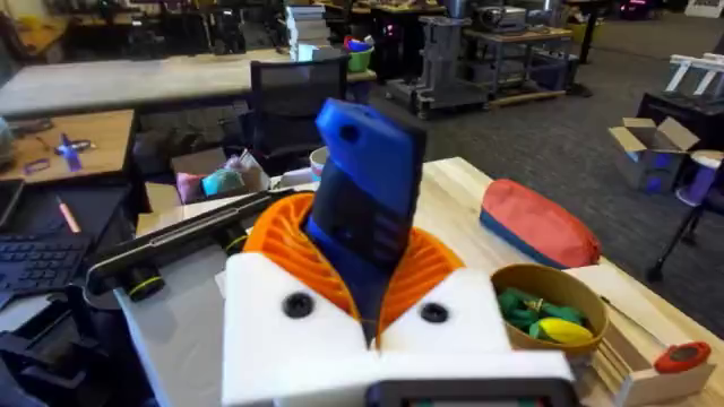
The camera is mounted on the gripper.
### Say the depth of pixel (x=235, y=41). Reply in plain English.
Close to 2.70 meters.

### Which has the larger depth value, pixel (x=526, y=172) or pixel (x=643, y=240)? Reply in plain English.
That would be pixel (x=526, y=172).

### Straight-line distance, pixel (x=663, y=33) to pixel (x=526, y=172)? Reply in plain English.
Looks like 4.85 meters.

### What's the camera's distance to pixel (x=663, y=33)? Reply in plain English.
About 6.10 meters from the camera.

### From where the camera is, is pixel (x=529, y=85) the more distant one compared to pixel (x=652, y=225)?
yes

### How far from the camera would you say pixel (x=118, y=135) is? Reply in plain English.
The depth is 1.49 meters.

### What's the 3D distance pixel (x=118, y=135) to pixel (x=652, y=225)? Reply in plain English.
The distance is about 2.88 meters.

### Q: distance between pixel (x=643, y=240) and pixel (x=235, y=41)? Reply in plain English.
roughly 2.79 meters

